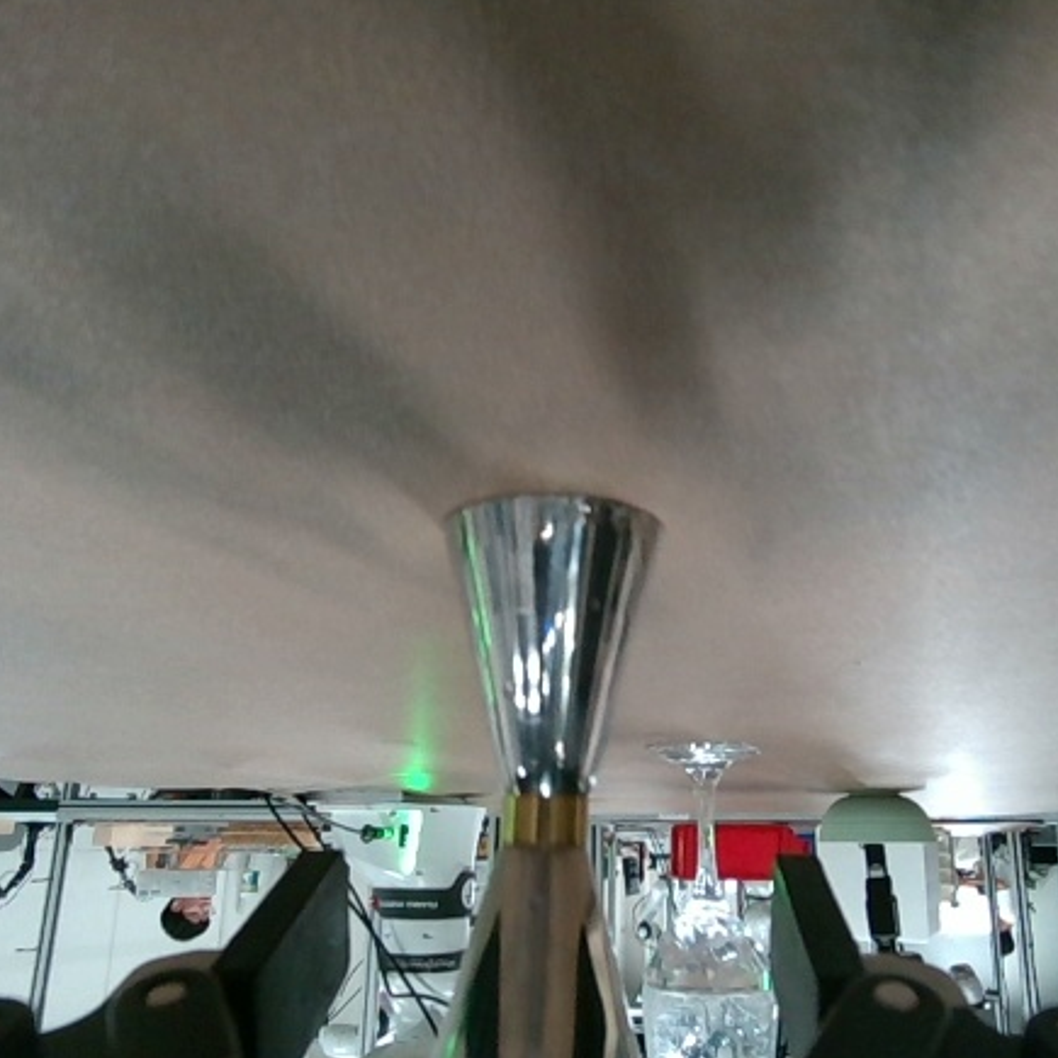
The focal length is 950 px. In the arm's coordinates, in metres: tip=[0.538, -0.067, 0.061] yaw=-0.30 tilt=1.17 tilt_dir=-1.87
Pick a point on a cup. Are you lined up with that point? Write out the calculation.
Cup: at (548, 643)
Where the gripper would land if lowered straight down: (558, 547)
Offset right in the picture: about -0.001 m
Offset up in the picture: about 0.016 m (measured in the arm's xy plane; from this camera angle, the point appears below the landing spot)
Picture right, in the arm's axes = (cos(yaw), sin(yaw)) = (cos(-0.30), sin(-0.30)) = (0.955, -0.296)
Picture up, in the arm's axes = (-sin(yaw), cos(yaw)) = (0.296, 0.955)
Move = offset right * picture right + offset up * picture up = -0.001 * (0.955, -0.296) + 0.016 * (0.296, 0.955) = (0.004, 0.016) m
Target = tip + move = (0.538, -0.067) + (0.004, 0.016) = (0.542, -0.051) m
Distance to move = sqrt(0.004^2 + 0.016^2) = 0.016 m
Lined up (within 0.02 m)? 0.016 < 0.02, so yes
